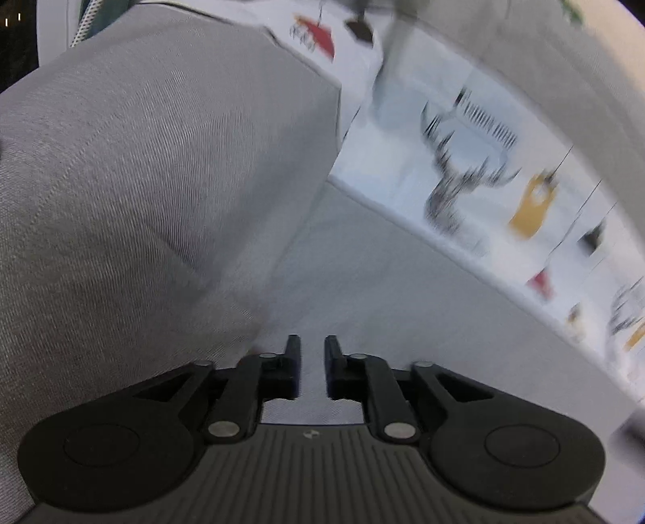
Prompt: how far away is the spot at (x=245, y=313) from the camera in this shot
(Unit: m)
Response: 0.193

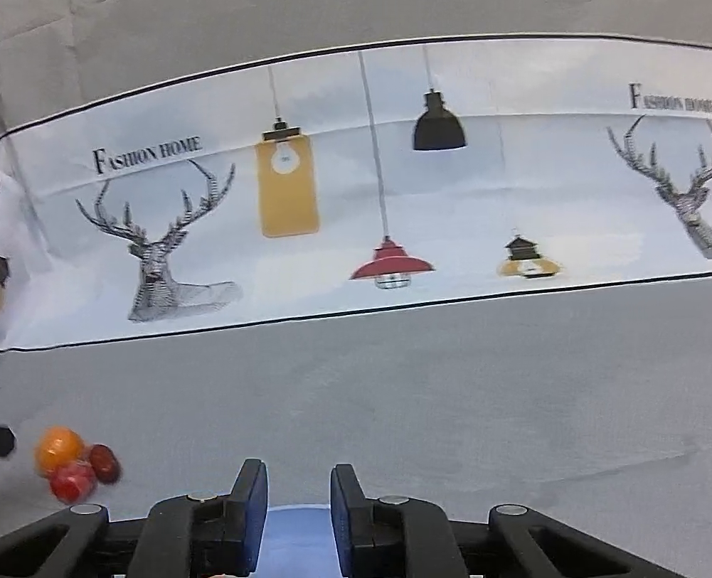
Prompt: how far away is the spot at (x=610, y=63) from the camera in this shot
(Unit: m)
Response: 0.526

